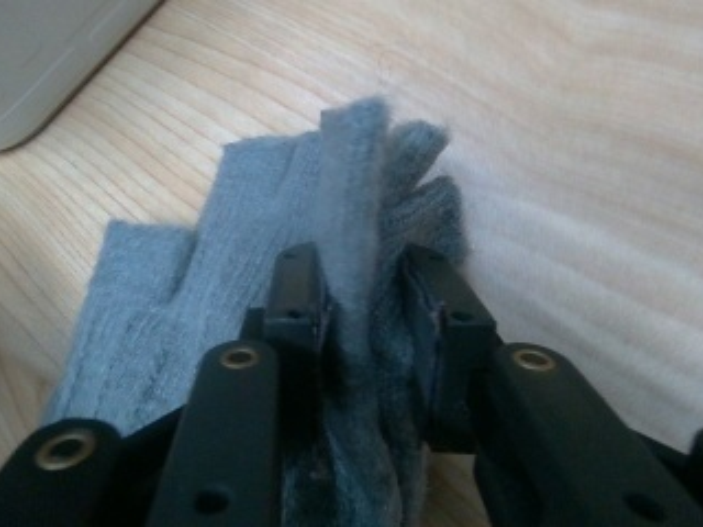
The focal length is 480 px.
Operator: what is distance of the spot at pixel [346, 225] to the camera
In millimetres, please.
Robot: About 92 millimetres.
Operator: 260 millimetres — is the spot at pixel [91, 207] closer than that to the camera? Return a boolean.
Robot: True
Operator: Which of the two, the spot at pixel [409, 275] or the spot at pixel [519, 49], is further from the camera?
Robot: The spot at pixel [519, 49].
